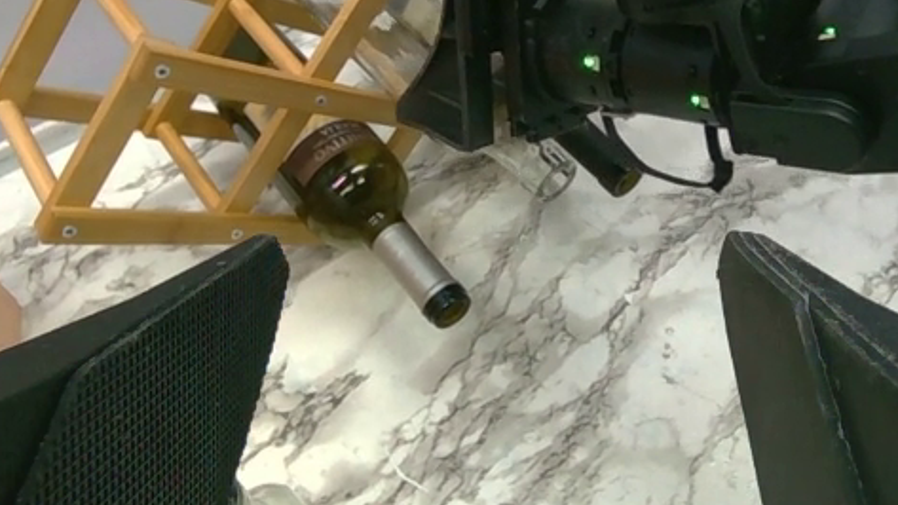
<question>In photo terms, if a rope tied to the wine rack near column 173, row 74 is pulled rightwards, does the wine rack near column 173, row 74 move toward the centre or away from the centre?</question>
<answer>toward the centre</answer>
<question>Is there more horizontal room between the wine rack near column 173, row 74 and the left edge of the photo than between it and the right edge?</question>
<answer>no</answer>
